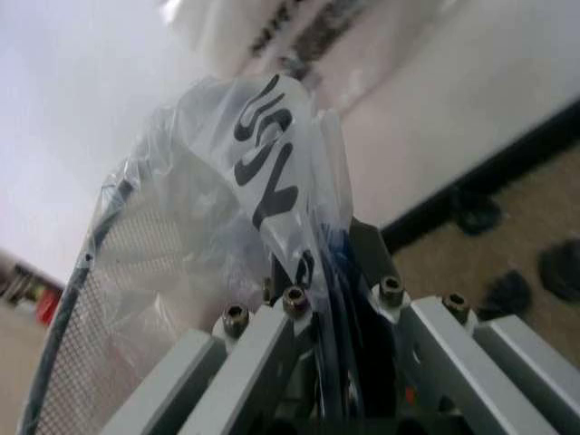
I need to know which of pixel (385, 117) and pixel (105, 234) is farther from the camera.
[1] pixel (105, 234)
[2] pixel (385, 117)
[2]
Would pixel (393, 138) be more than 20 cm from the camera in this shot?
[1] Yes
[2] No
[1]
dist pixel (438, 233) to pixel (35, 229)?
[1] 76 cm
[2] 118 cm
[1]
